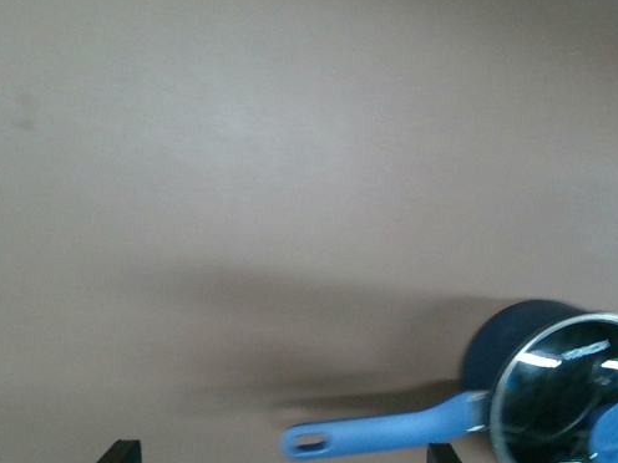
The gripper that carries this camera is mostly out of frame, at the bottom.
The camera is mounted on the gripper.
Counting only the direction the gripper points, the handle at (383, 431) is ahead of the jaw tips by twenty-one centimetres.
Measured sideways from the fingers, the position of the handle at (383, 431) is six centimetres to the right.
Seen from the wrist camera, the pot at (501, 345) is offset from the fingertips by eighteen centimetres to the right.
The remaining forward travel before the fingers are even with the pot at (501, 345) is twenty-seven centimetres.
